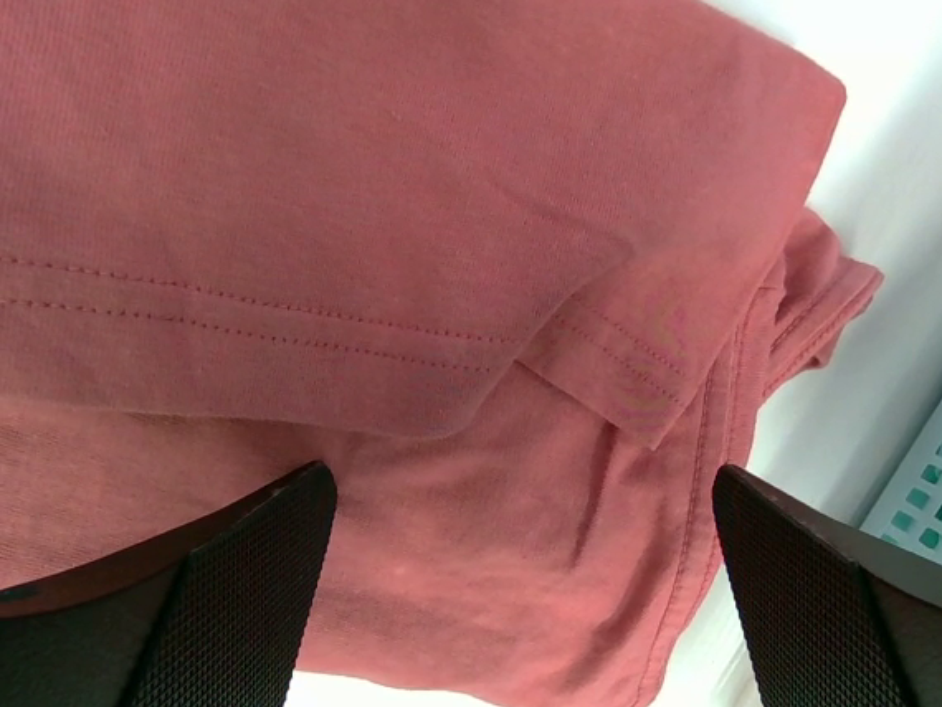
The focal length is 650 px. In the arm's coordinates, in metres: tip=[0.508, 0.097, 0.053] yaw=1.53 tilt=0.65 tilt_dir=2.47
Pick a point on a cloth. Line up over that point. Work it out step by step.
Cloth: pixel (490, 256)
Spot straight below the gripper: (497, 450)
Gap right in the picture ≈ -0.002 m
Gap up in the picture ≈ 0.048 m
Picture right, in the arm's axes = (cos(yaw), sin(yaw)) = (cos(1.53), sin(1.53)) = (0.041, 0.999)
Picture up, in the arm's axes = (-sin(yaw), cos(yaw)) = (-0.999, 0.041)
Move = gap right * picture right + gap up * picture up = -0.002 * (0.041, 0.999) + 0.048 * (-0.999, 0.041) = (-0.048, 0.000) m
New position = tip + move = (0.508, 0.097) + (-0.048, 0.000) = (0.460, 0.097) m
Distance to move = sqrt((-0.048)^2 + 0.000^2) = 0.048 m
Lined up before the move (within 0.02 m)? 0.048 >= 0.02, so no
